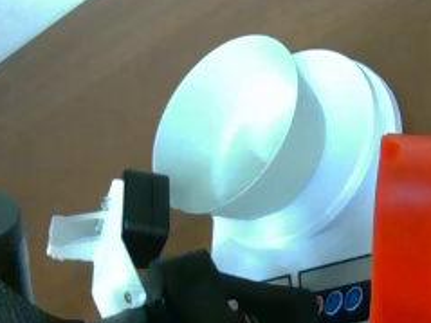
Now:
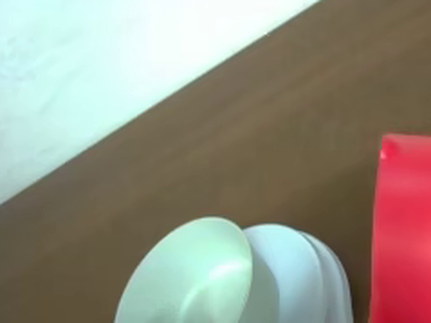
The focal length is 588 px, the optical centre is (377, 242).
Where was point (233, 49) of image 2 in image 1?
out of view
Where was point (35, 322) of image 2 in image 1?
[79, 154]
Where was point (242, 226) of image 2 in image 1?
[291, 49]
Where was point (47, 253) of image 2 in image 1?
[88, 85]
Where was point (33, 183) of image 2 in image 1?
[70, 11]
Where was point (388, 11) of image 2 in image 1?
out of view
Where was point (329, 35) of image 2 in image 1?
out of view
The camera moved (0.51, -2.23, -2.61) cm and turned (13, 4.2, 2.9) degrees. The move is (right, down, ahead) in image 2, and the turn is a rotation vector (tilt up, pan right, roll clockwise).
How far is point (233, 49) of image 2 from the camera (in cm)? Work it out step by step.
Match in image 1: out of view, so can't triangulate
Depth by eye ~ 67.2 cm
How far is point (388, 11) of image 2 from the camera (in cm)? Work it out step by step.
Match in image 1: out of view, so can't triangulate
Depth by eye ~ 56.9 cm
